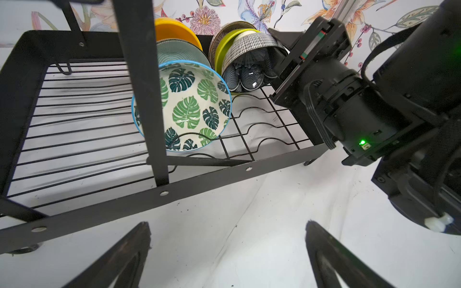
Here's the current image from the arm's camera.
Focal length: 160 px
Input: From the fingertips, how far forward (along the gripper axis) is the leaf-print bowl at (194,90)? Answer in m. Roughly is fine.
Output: About 0.18 m
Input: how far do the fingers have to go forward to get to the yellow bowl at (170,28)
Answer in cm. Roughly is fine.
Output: About 23 cm
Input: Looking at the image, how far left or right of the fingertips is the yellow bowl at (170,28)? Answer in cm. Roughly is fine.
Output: 8 cm left
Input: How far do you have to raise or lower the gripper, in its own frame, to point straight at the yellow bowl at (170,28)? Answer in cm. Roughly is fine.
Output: 12 cm up
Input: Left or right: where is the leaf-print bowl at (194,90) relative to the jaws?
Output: Left
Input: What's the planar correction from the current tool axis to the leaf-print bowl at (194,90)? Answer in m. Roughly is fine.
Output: 0.05 m left, 0.04 m up
